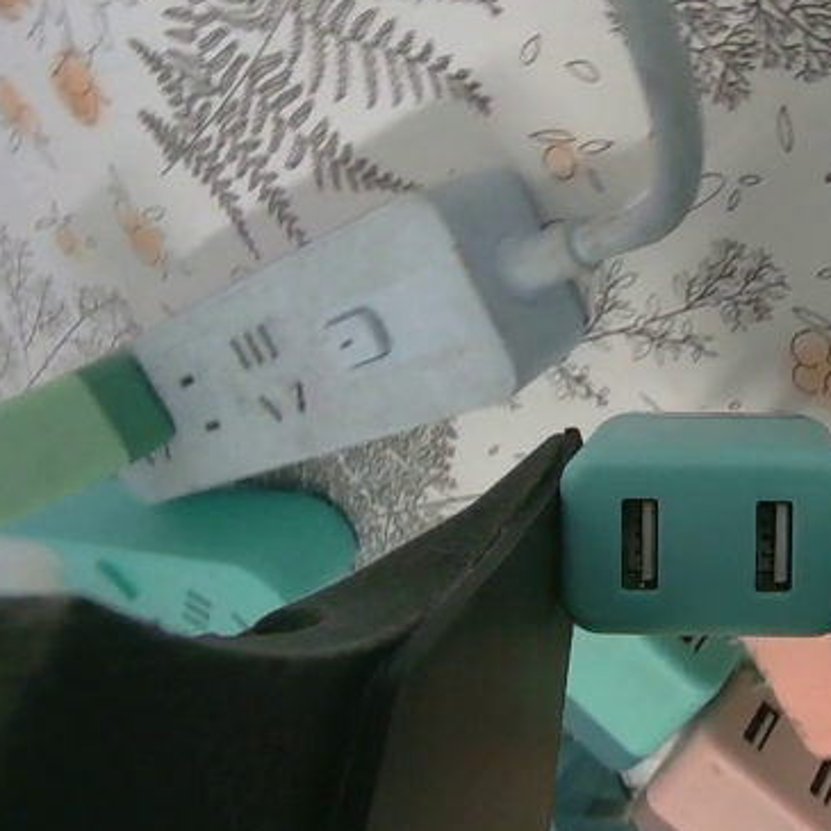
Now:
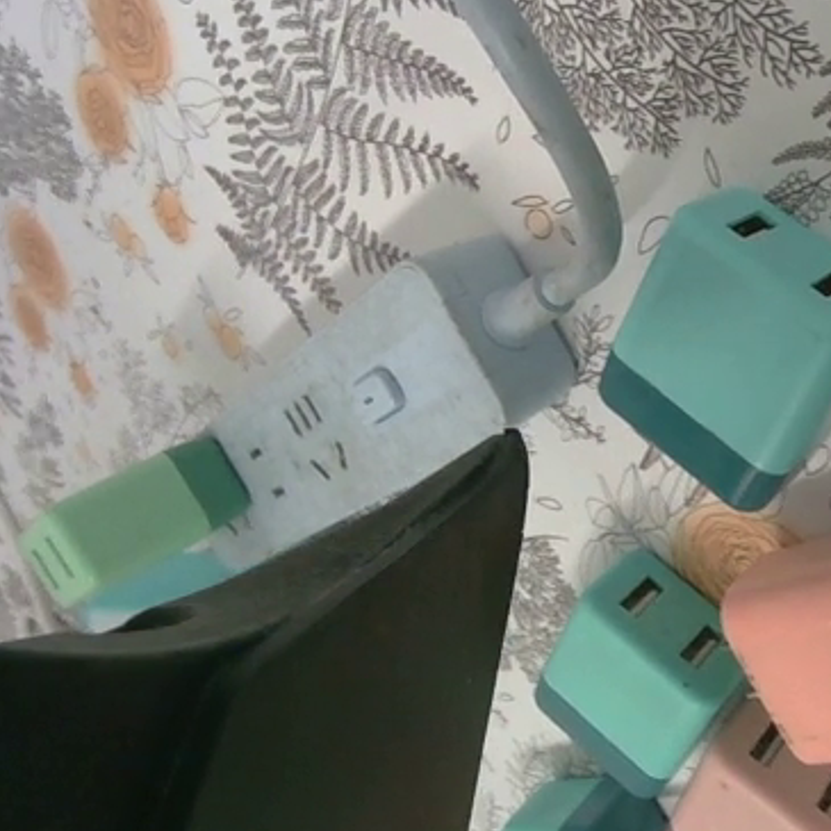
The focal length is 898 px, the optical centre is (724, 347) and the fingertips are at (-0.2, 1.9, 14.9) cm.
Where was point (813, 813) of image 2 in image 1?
[806, 798]
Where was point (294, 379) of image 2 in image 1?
[248, 307]
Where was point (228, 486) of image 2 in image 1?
[150, 414]
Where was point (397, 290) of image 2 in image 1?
[397, 225]
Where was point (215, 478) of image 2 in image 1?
[135, 405]
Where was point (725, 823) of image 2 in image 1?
[713, 804]
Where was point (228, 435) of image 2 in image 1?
[153, 358]
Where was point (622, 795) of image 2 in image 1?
[583, 758]
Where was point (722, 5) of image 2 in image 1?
out of view
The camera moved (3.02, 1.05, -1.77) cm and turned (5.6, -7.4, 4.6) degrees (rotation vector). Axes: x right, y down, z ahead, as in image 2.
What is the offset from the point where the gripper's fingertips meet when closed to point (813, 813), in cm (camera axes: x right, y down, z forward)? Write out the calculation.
Match in image 1: (806, 798)
Lens distortion: small
Corrected for the turn = (806, 798) rotated by (-5.6, 7.4, -4.6) degrees = (976, 913)
Parallax in x = 976 - 813 = 163 px
Pixels from centre = 976 - 724 = 252 px
Depth = (focal length * move right - pixels from centre * move ahead) / parallax = (898 * 3.02 - 252 * (-1.77)) / 163 = (2711.96 - (-446.04)) / 163 = 3158 / 163 = 19.4 cm
Right of the camera ≈ 2.0 cm
Down from the camera ≈ 10.2 cm
Offset = (right, down, depth) - fingertips = (2.0, 10.2, 19.4) - (-0.2, 1.9, 14.9) = (2.2, 8.3, 4.5) cm
Between the fingers? no
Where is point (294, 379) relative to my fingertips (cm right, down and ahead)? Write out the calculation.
Match in image 1: (248, 307)
Lens distortion: small
Corrected for the turn = (248, 307) rotated by (-5.6, 7.4, -4.6) degrees = (389, 426)
Parallax in x = 389 - 294 = 95 px
Pixels from centre = 389 - 724 = -335 px
Depth = (focal length * move right - pixels from centre * move ahead) / parallax = (898 * 3.02 - (-335) * (-1.77)) / 95 = (2711.96 - 592.95) / 95 = 2119.01 / 95 = 22.3 cm
Right of the camera = (x - centre x) * depth / focal length = (294 - 724) * 22.3 / 898 = -10.7 cm
Down from the camera = (y - centre y) * depth / focal length = (379 - 347) * 22.3 / 898 = 0.8 cm
Offset = (right, down, depth) - fingertips = (-10.7, 0.8, 22.3) - (-0.2, 1.9, 14.9) = (-10.5, -1.1, 7.4) cm
Between the fingers? no
